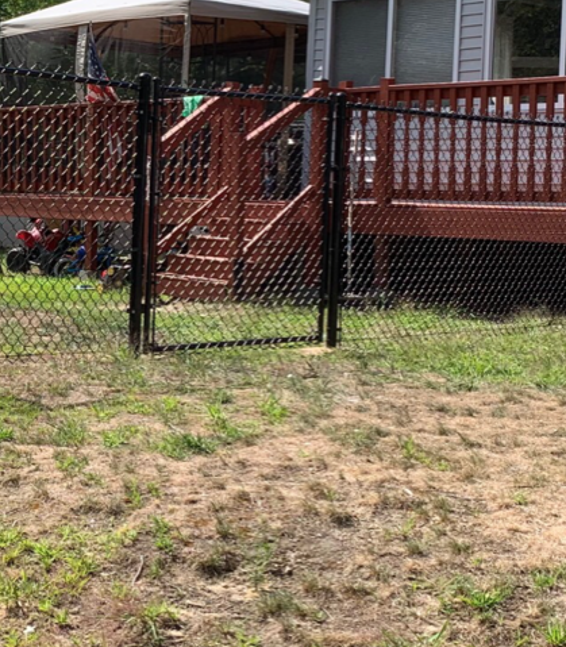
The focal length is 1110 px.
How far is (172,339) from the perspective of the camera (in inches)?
285

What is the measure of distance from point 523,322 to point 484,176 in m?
1.46

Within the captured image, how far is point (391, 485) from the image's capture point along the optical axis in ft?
13.5

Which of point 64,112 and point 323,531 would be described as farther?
point 64,112

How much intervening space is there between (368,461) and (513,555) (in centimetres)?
103

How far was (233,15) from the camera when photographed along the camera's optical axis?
12323mm

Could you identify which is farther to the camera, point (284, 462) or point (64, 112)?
point (64, 112)

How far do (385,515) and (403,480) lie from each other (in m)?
0.39

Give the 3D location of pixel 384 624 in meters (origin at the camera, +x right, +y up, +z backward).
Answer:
(0.27, -0.81, -3.04)

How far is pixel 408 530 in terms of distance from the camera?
3.67m

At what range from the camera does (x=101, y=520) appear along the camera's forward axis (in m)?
3.67

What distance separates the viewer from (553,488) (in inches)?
164

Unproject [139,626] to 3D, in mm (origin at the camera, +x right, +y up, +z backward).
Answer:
(-377, -795, -2966)

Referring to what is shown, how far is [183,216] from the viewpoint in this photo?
34.2 ft

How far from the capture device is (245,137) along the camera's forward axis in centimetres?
971

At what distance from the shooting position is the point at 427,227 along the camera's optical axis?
972 centimetres

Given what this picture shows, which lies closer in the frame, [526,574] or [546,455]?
[526,574]

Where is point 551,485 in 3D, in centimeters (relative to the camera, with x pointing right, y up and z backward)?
(101, -61, -419)

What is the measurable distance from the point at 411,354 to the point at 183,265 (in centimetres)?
325

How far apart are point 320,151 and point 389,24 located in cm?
323

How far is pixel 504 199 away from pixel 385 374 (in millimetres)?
3677

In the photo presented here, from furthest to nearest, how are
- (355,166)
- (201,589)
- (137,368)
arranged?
(355,166), (137,368), (201,589)

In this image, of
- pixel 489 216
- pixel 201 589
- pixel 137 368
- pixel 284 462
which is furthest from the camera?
pixel 489 216
